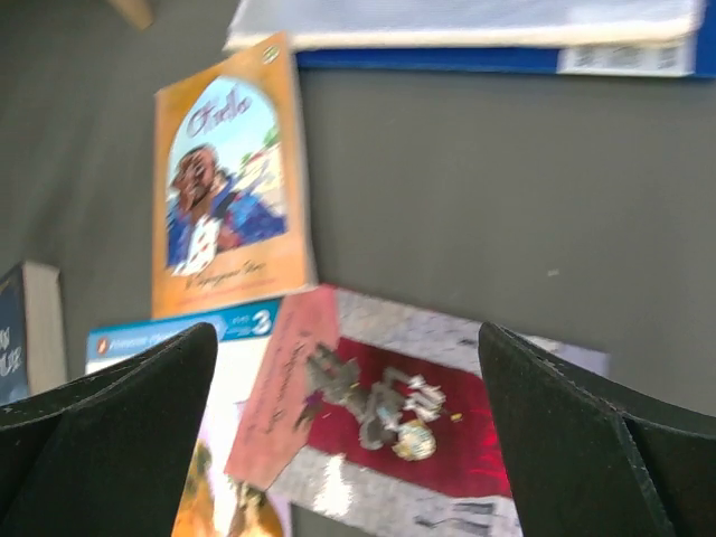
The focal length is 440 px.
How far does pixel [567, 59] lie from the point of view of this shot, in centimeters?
Around 27.9 centimeters.
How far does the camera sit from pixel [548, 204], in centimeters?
It's about 27.2 centimeters away.
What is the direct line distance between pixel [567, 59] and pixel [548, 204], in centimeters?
I'd say 9.6 centimeters.
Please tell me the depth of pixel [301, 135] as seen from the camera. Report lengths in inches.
The depth is 12.4 inches.
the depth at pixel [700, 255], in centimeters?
24.5 centimeters from the camera.
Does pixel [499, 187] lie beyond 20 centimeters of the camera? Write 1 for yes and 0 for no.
1
